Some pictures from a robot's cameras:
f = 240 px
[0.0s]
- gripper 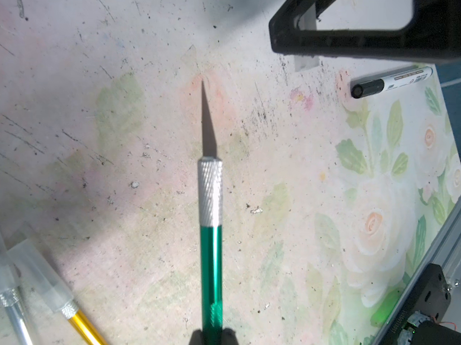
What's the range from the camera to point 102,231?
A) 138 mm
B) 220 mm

A

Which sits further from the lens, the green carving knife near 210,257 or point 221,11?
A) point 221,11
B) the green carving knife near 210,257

A

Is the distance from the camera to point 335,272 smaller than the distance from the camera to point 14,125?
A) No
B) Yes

A

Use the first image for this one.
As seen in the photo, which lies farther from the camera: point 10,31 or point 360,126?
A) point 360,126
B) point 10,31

A

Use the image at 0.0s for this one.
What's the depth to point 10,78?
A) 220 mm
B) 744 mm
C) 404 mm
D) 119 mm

D

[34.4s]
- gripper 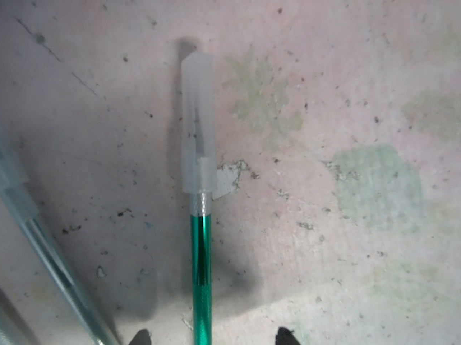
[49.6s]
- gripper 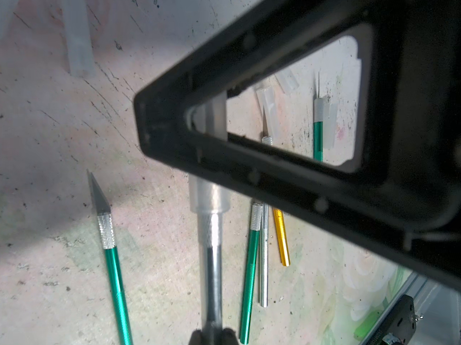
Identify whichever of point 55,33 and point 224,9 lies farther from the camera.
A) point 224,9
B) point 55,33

A

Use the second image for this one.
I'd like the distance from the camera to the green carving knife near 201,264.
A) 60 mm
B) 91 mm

B

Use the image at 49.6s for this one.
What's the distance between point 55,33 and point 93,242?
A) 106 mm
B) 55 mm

A

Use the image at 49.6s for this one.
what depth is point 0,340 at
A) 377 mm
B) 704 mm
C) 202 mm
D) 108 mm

D

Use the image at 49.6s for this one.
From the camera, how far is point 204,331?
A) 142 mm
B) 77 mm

B

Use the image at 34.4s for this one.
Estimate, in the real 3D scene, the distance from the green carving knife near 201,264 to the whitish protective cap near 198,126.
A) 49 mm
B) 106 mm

A

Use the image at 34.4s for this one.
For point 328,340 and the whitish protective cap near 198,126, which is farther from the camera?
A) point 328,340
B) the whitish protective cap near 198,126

A

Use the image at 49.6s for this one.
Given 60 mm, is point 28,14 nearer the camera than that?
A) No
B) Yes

A

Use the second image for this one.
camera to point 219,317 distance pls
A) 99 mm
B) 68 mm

A

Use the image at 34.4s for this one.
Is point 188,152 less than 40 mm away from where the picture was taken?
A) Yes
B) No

B

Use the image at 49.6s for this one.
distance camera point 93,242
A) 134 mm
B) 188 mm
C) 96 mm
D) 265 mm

A

